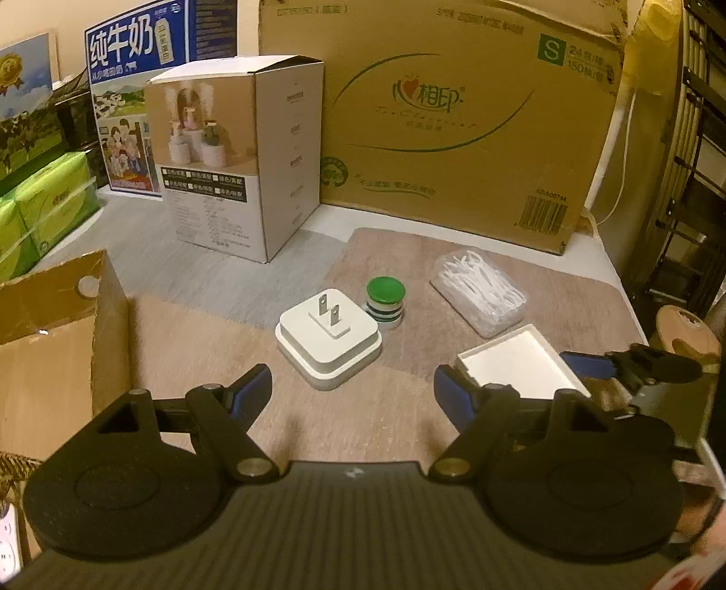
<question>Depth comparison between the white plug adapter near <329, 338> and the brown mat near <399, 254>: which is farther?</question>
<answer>brown mat</answer>
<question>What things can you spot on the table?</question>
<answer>Plug adapter, green-lidded container, packet of white sticks, shallow white tray, cardboard boxes, green packages</answer>
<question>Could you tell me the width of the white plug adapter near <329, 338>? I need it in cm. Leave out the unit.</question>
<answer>6.3</answer>
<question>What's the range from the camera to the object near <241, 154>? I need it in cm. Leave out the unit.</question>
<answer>24.8</answer>
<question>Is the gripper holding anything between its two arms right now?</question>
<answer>No, nothing is gripped.</answer>
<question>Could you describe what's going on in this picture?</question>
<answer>A black gripper with two round-ended arms reaches over a table covered with brown and grey cloth. Several small items lie on the table, including a white plug adapter with its prongs up, a little container with a green lid and a clear packet of white sticks. Cardboard boxes and green packages stand around the edges, and a black rack is visible at the right.</answer>
